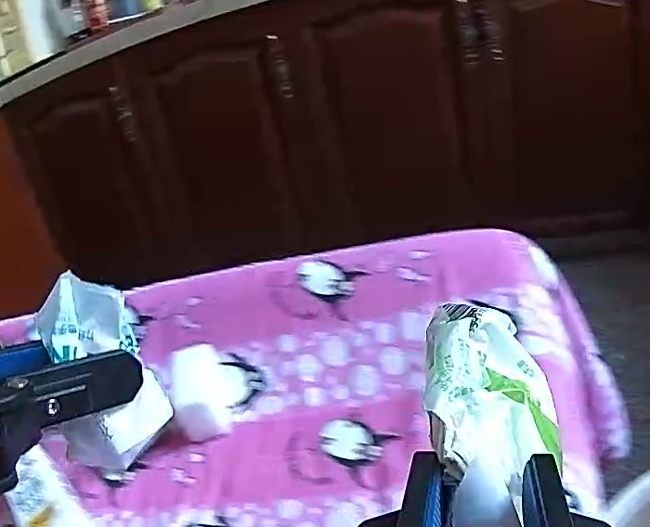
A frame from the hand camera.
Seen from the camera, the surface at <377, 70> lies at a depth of 117.9 cm.
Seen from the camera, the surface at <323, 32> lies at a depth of 114.9 cm.
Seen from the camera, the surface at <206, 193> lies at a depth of 138.8 cm.
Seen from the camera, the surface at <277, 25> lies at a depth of 115.6 cm.
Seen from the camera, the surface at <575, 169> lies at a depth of 122.1 cm.
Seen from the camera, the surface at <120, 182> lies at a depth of 140.0 cm.
